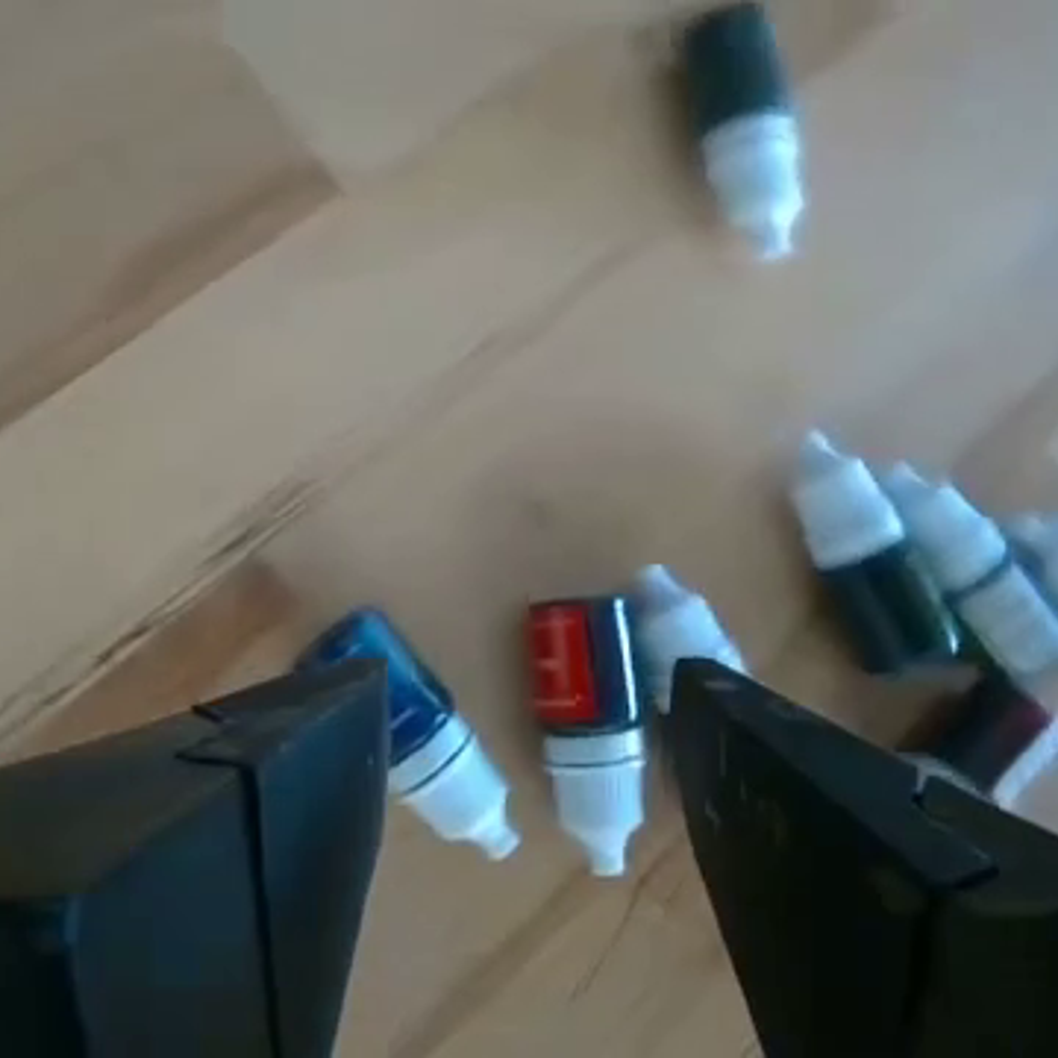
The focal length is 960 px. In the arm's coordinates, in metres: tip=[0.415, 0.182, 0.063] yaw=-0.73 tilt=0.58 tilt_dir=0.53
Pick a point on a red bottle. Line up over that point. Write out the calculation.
Red bottle: at (589, 686)
Going straight down, the gripper lands at: (450, 699)
Gap right in the picture ≈ 0.024 m
Gap up in the picture ≈ 0.003 m
Picture right, in the arm's axes = (cos(yaw), sin(yaw)) = (cos(-0.73), sin(-0.73)) = (0.745, -0.667)
Picture up, in the arm's axes = (-sin(yaw), cos(yaw)) = (0.667, 0.745)
Move = gap right × picture right + gap up × picture up = 0.024 × (0.745, -0.667) + 0.003 × (0.667, 0.745) = (0.020, -0.014) m
Target = tip + move = (0.415, 0.182) + (0.020, -0.014) = (0.435, 0.168) m
Distance to move = √(0.020² + (-0.014)²) = 0.024 m
Lined up before the move (within 0.02 m)? 0.024 ≥ 0.02, so no
